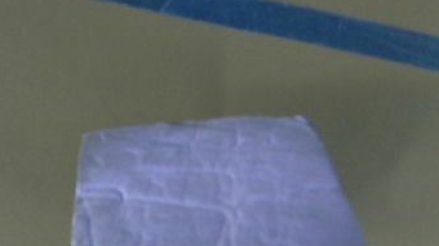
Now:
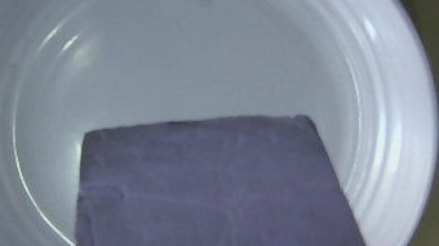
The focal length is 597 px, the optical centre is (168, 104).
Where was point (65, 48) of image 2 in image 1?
out of view
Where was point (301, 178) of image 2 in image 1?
moved
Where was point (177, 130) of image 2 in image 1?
moved
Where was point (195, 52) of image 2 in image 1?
out of view
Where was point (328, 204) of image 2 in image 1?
moved
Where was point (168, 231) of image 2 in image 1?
moved
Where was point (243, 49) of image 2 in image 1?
out of view
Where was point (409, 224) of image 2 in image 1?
out of view
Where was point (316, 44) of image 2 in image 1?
out of view
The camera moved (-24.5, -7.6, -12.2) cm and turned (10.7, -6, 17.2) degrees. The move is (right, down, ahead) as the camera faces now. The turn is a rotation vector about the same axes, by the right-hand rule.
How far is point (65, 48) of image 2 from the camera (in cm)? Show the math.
Match in image 1: out of view, so can't triangulate
Depth by eye ≈ 23.4 cm
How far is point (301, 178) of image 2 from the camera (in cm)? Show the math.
Match in image 1: it moved, so can't triangulate
Depth by eye ≈ 13.4 cm
